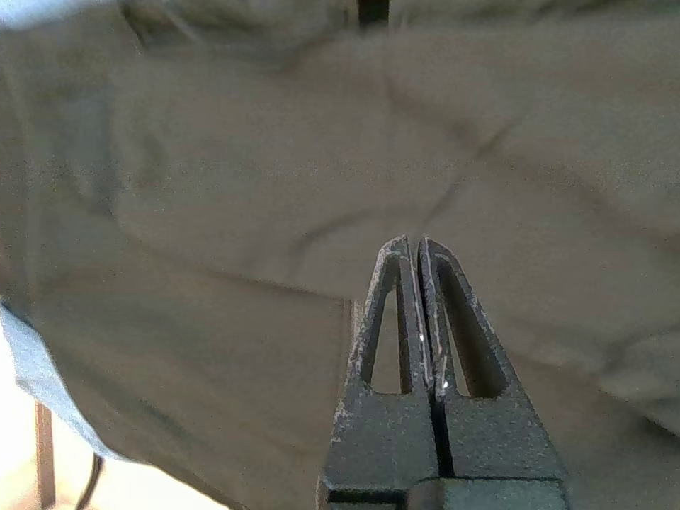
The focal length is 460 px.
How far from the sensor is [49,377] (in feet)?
1.391

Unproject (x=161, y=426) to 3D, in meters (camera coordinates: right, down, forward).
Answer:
(-0.146, 0.140, 0.381)

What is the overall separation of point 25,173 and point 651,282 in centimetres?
44.5

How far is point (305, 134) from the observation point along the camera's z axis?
10.32 inches

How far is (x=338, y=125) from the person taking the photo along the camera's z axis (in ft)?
0.825

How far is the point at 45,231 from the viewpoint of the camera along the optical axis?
38.4 cm

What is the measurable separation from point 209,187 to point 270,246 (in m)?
0.057

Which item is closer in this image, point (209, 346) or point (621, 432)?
point (621, 432)

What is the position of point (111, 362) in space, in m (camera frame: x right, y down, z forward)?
(-0.186, 0.088, 0.383)

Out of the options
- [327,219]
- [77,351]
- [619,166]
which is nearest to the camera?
[619,166]

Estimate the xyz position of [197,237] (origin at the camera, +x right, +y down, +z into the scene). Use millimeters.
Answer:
(-94, -12, 311)

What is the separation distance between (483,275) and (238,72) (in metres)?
0.182

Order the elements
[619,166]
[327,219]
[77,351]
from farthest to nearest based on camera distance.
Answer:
[77,351] → [327,219] → [619,166]

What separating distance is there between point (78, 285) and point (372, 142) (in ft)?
0.913

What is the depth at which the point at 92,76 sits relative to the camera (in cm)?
31.7

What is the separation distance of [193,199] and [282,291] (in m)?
0.085

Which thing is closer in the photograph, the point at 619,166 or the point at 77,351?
the point at 619,166

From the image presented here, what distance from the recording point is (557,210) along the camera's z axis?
0.213 m

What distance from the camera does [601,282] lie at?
0.690 feet

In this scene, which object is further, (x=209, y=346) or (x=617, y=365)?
(x=209, y=346)

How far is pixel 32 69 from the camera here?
13.37 inches

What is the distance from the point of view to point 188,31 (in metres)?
0.277

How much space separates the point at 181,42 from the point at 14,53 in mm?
154
